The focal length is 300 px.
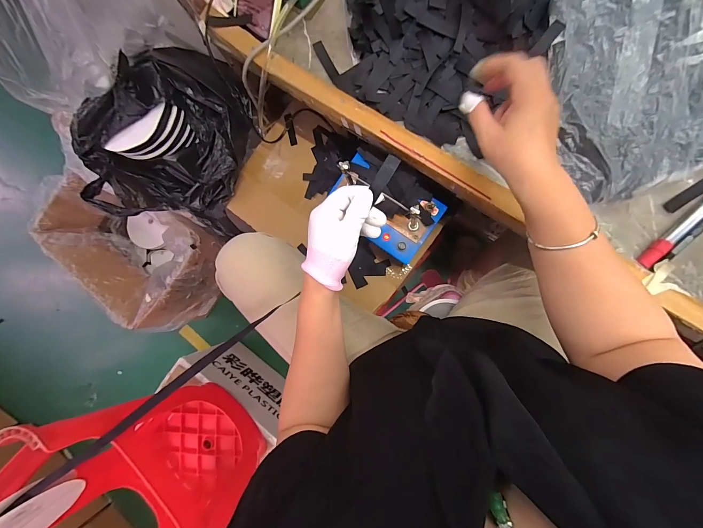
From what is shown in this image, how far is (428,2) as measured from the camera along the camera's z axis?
411 millimetres

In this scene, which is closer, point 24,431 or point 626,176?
point 626,176

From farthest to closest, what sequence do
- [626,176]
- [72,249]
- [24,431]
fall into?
[72,249] → [24,431] → [626,176]

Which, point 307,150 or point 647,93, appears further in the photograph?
point 307,150

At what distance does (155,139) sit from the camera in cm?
62.0

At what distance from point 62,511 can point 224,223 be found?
0.611 meters

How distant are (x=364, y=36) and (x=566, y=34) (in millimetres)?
258

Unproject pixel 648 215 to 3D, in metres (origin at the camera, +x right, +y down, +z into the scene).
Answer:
(0.381, -0.063, 0.387)

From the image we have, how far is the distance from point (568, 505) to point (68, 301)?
5.658ft

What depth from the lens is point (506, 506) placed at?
187mm

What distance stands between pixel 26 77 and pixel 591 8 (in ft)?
2.645

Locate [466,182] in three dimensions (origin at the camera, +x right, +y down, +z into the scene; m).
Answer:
(0.151, -0.107, 0.397)

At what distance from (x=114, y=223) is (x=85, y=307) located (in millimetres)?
522

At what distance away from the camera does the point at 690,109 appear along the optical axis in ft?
1.213

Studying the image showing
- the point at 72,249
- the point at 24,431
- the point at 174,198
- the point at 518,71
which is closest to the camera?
the point at 518,71

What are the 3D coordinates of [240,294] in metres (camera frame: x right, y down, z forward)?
(-0.186, 0.051, 0.505)

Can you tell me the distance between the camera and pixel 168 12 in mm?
520

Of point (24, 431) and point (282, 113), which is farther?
point (282, 113)

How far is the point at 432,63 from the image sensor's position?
415 millimetres

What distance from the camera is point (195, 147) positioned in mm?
674

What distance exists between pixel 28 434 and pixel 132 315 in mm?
555

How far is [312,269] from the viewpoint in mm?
341

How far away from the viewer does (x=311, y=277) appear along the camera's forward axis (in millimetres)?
345
